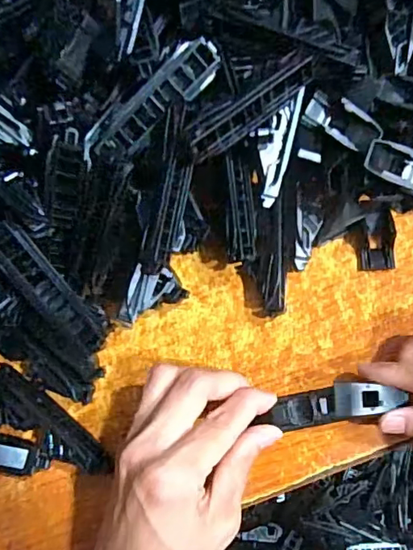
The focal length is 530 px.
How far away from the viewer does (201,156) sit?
0.861 ft

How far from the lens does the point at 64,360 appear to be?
0.288m

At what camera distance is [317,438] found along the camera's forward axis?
0.278 meters

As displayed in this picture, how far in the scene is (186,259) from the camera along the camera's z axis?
0.317 metres

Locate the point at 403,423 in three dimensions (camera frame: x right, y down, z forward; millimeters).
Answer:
(98, 75, 251)

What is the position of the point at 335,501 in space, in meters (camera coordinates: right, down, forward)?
(0.155, 0.275, 0.606)

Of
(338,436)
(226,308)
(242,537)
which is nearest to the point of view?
(338,436)

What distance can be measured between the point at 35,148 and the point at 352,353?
0.193 metres

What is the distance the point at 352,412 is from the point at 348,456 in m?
0.033

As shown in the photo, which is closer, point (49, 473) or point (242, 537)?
point (49, 473)

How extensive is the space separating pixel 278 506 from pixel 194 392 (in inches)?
17.31

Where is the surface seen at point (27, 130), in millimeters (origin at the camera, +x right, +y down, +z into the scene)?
(-84, -67, 278)

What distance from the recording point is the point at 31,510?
0.941 ft

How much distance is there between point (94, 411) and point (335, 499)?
42.6 centimetres

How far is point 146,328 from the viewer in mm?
309

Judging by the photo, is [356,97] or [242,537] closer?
[356,97]

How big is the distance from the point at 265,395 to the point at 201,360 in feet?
0.159

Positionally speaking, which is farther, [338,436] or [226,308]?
[226,308]

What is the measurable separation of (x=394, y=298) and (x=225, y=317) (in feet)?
0.319

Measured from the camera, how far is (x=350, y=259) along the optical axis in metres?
0.305

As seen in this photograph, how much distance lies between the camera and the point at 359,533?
595 mm

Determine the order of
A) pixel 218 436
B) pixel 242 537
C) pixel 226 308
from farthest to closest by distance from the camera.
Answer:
pixel 242 537
pixel 226 308
pixel 218 436

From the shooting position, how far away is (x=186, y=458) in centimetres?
22.9
